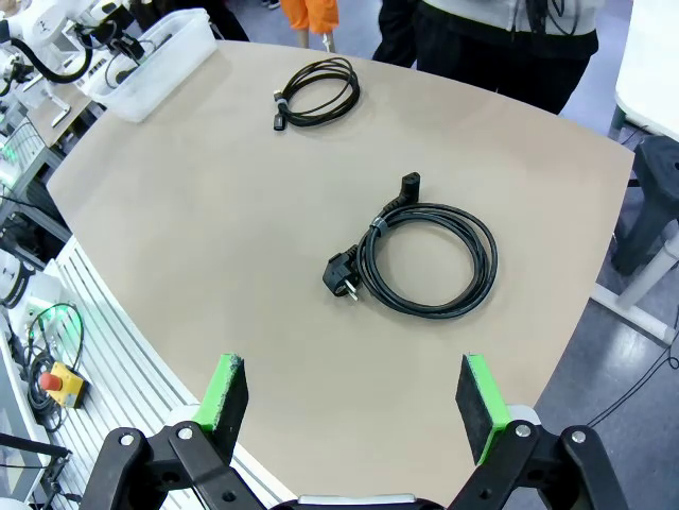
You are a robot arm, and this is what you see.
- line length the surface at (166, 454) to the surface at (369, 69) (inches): 26.3
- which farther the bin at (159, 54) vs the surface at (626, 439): surface at (626, 439)
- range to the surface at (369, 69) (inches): 24.5
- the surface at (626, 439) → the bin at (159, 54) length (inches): 67.0
